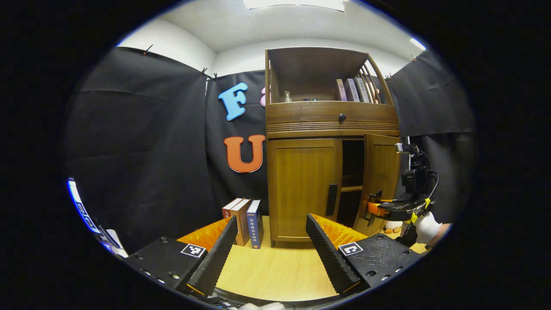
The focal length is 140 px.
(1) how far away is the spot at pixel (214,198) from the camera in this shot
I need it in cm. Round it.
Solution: 102 centimeters
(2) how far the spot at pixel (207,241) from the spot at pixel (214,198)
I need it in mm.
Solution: 1080 millimeters
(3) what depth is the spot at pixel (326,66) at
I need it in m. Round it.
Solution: 0.60 meters
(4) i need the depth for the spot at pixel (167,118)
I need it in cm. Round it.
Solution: 65 centimeters
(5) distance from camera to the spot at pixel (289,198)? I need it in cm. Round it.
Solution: 49 centimeters
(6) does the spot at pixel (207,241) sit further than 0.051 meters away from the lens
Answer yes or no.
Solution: yes
